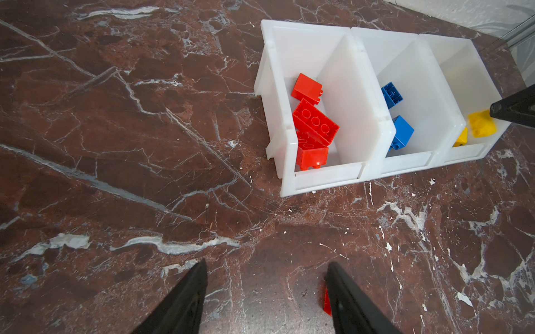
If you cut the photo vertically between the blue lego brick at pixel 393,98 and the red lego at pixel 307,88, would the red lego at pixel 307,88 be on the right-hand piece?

No

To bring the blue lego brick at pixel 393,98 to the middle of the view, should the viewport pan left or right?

Right

